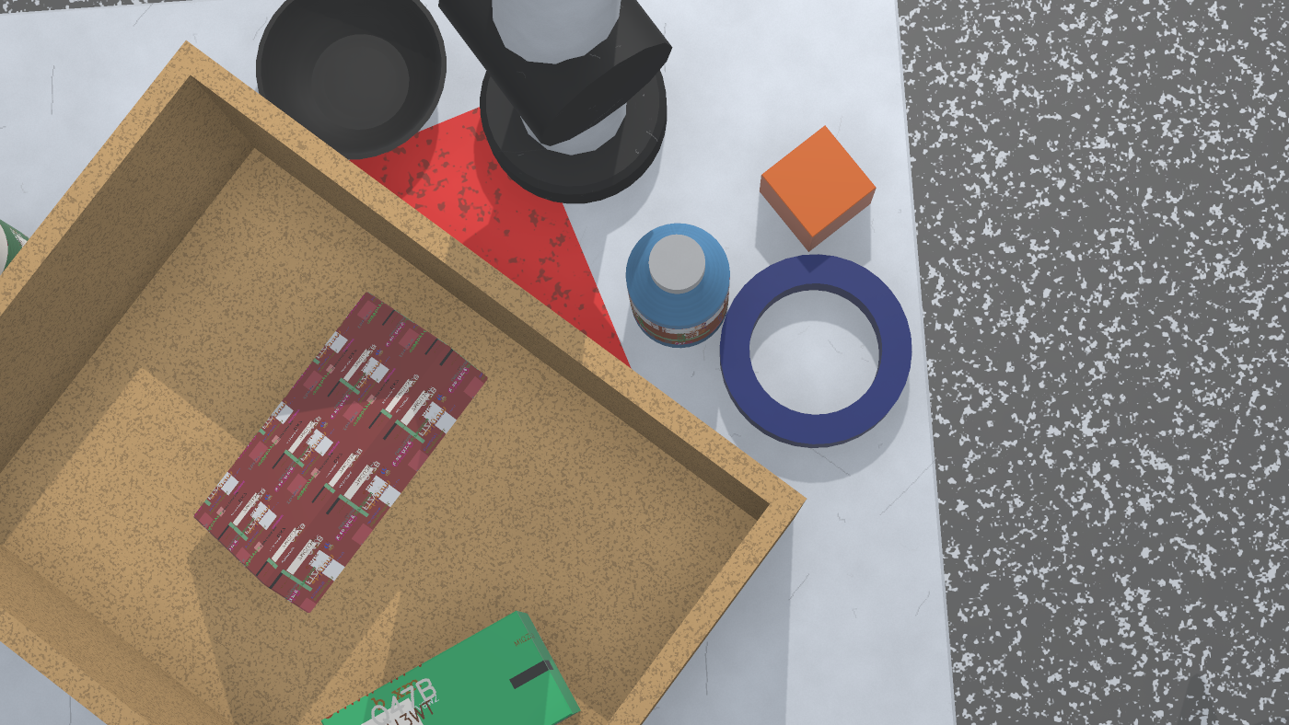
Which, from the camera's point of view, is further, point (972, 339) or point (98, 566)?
point (972, 339)

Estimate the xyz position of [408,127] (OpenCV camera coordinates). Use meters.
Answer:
(-0.138, -0.138, 1.303)

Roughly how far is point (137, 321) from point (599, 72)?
1.221ft

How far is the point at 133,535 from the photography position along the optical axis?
4.244ft

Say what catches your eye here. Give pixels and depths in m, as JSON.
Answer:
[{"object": "bottle", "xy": [679, 284], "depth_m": 1.181}]

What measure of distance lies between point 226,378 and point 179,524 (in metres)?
0.09

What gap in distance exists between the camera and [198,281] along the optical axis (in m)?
1.31

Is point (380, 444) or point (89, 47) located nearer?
point (380, 444)

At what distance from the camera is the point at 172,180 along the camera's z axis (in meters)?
1.24

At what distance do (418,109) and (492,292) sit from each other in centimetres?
21.3

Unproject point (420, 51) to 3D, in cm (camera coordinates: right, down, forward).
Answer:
(-13.2, -18.4, 131.5)

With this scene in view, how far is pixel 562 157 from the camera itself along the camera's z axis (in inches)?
50.51

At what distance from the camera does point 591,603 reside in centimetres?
128.1

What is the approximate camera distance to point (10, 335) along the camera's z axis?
1172mm

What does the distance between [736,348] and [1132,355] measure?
2.448ft

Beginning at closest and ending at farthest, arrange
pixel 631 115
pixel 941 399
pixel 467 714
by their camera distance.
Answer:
1. pixel 467 714
2. pixel 631 115
3. pixel 941 399

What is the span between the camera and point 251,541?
1222mm

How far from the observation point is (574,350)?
1132 millimetres
